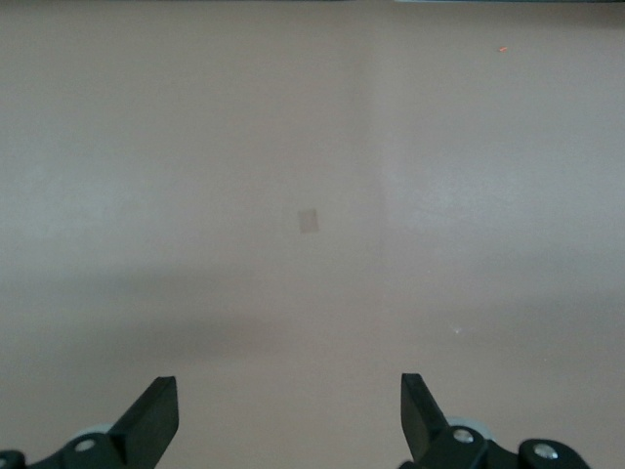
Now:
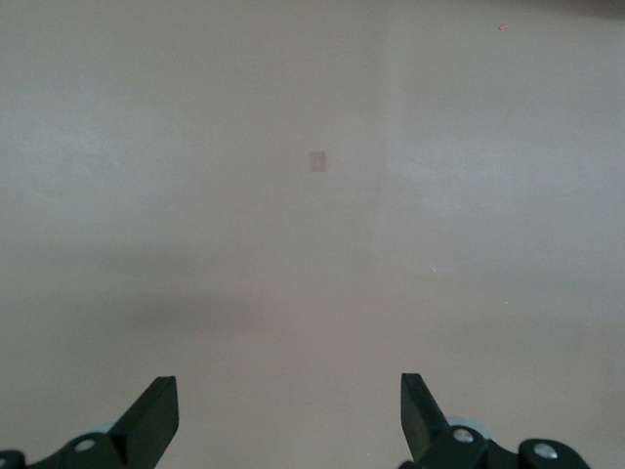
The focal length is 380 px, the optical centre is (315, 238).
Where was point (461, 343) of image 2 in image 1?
[497, 411]
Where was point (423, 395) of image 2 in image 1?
on the gripper
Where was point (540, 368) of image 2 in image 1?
[594, 431]
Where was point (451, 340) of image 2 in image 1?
[485, 408]
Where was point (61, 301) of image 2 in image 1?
[21, 414]
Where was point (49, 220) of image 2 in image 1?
[1, 320]
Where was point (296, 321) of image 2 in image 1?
[302, 407]
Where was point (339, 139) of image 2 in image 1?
[330, 192]
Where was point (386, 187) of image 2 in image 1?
[390, 241]
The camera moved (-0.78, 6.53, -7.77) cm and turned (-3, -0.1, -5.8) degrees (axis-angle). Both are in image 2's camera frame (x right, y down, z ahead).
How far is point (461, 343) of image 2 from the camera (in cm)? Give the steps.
Match in image 1: (497, 411)
Lens distortion: small
With the camera's turn undone = (497, 411) rotated by (3, 0.1, 5.8) degrees = (477, 405)
Disparity in y = 405 - 343 = 62 px
Pixels from centre = 405 - 238 = 167 px
Depth = (focal length · move down - pixels from centre · move ahead) / disparity = (380 · 6.53 - 167 · (-7.77)) / 62 = (2481.4 - (-1297.59)) / 62 = 3778.99 / 62 = 61.0 cm
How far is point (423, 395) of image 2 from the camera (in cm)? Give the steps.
Match in image 1: it moves with the camera, so can't triangulate
Depth ≈ 12.7 cm
